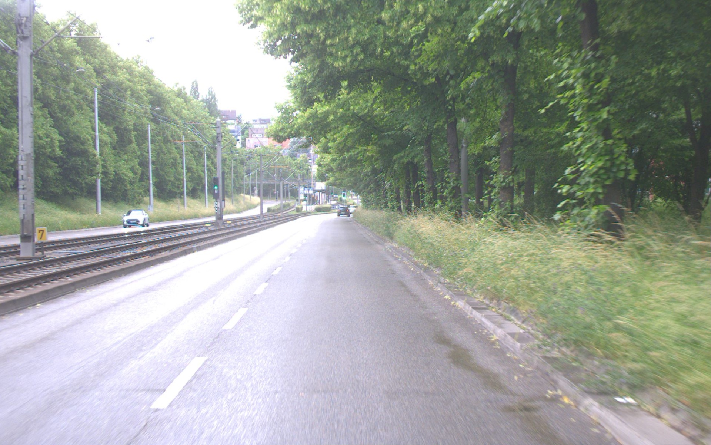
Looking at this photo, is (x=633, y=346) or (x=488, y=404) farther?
(x=488, y=404)

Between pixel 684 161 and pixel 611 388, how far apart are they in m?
38.2

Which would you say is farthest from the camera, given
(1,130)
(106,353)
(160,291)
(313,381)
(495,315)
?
(1,130)

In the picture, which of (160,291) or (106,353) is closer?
(106,353)

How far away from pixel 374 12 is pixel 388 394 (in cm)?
1854

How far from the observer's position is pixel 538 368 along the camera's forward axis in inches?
445

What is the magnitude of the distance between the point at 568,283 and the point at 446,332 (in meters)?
3.46

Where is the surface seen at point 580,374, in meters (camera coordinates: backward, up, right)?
(-10.70, -1.31, 1.92)

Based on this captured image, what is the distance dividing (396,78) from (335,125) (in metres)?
14.3

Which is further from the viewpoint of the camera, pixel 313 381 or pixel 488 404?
pixel 313 381

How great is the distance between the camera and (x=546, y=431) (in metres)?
8.92

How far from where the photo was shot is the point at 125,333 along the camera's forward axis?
14760 mm

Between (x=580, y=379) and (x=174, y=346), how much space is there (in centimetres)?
501

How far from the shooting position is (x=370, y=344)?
45.6 feet

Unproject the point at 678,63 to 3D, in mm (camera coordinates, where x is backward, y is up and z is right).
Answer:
(-26808, 3239, 6877)

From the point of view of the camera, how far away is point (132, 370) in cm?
1161

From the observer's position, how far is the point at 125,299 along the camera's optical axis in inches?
777

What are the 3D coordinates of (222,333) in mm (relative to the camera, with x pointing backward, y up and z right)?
(-14796, -1338, -1528)

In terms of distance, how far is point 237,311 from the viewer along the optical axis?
697 inches

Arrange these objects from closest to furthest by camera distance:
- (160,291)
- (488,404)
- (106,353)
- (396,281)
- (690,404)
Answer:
(690,404) → (488,404) → (106,353) → (160,291) → (396,281)

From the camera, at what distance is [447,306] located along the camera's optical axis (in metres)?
19.3

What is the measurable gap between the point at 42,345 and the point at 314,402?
4668 millimetres

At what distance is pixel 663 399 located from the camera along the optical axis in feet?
28.4
